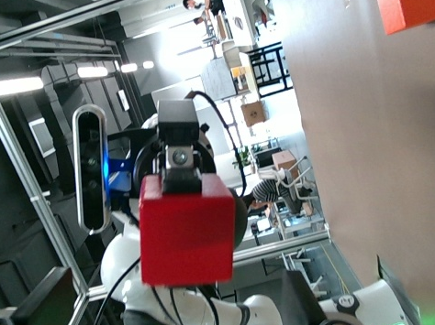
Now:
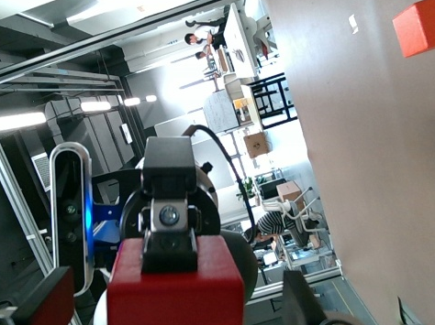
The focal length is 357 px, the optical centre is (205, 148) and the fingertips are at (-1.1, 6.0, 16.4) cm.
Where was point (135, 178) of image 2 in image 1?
[144, 136]
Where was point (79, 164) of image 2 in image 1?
[97, 123]
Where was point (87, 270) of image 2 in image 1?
[106, 213]
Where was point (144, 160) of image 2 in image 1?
[157, 117]
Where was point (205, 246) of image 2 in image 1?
[206, 179]
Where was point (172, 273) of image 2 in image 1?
[184, 193]
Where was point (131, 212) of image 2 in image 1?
[143, 162]
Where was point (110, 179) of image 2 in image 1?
[121, 137]
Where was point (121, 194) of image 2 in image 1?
[132, 149]
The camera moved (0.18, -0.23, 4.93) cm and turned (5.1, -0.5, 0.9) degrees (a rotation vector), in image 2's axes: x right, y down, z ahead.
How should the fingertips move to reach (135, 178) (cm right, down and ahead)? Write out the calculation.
In image 1: (144, 136)
Lens distortion: small, but the shift is too small to rely on once the turn is undone
Depth ≈ 26.7 cm
Right of the camera = (x - centre x) · depth / focal length = (135 - 205) · 26.7 / 357 = -5.2 cm
Down from the camera = (y - centre y) · depth / focal length = (178 - 148) · 26.7 / 357 = 2.2 cm
From the fingertips = (right, down, depth) - fingertips = (-5.2, 2.2, 26.7) - (-1.1, 6.0, 16.4) = (-4.1, -3.8, 10.3) cm
If I closed now, would that point be between the fingertips? no
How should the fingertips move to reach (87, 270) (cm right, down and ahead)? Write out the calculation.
In image 1: (106, 213)
Lens distortion: small
With the camera's turn undone = (106, 213) rotated by (-5.1, 0.5, -0.9) degrees = (109, 248)
Shift in x = 109 - 87 = 22 px
Pixels from centre = 109 - 205 = -96 px
Depth = (focal length · move right - pixels from centre · move ahead) / shift = (357 · 0.18 - (-96) · 4.93) / 22 = (64.26 - (-473.28)) / 22 = 537.54 / 22 = 24.4 cm
Right of the camera = (x - centre x) · depth / focal length = (87 - 205) · 24.4 / 357 = -8.1 cm
Down from the camera = (y - centre y) · depth / focal length = (270 - 148) · 24.4 / 357 = 8.3 cm
From the fingertips = (right, down, depth) - fingertips = (-8.1, 8.3, 24.4) - (-1.1, 6.0, 16.4) = (-7.0, 2.3, 8.0) cm
If I closed now, would that point be between the fingertips? no
